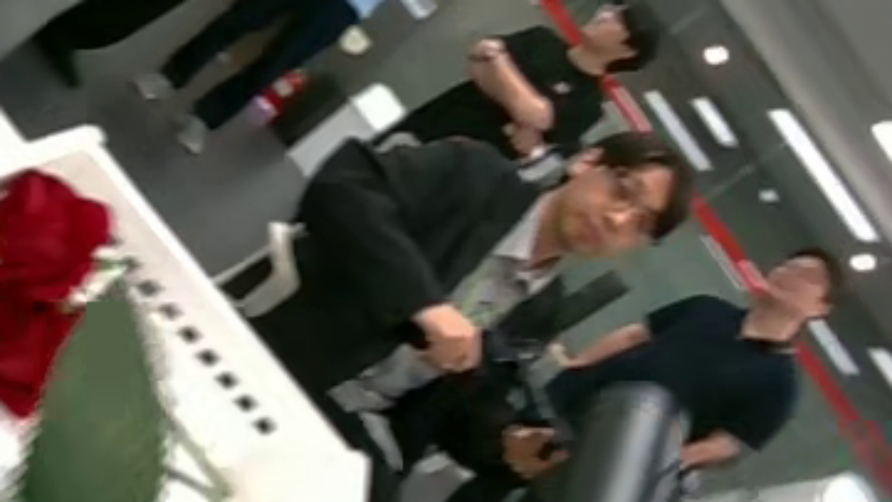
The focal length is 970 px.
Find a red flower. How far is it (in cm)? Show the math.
Location: (40, 238)
Edge pixels: (12, 286), (68, 187)
Size in pixels = sqrt((68 - 12)^2 + (286 - 187)^2) = 114 px
Actual size: about 7.3 cm
Distance from the camera = focal length * actual size / size in pixels = 970 * 7.3 / 114 = 62.1 cm
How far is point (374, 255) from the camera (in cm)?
143.8
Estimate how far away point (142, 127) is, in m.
3.79
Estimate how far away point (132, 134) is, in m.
3.60
